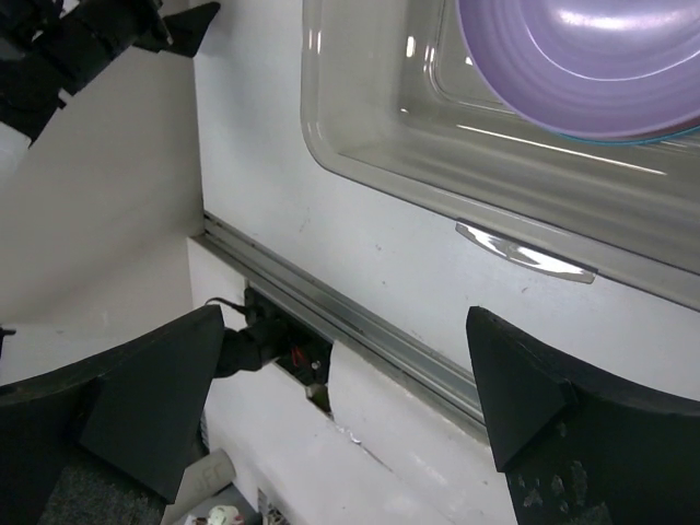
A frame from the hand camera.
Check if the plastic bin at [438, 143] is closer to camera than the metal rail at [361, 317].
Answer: yes
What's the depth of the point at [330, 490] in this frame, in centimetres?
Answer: Depth: 69cm.
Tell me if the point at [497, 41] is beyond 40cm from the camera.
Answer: no
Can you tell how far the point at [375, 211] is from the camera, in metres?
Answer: That's 0.45m.
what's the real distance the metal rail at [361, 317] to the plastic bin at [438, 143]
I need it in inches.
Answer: Looks like 9in.
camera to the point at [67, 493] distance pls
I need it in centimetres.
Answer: Somewhere near 7cm.
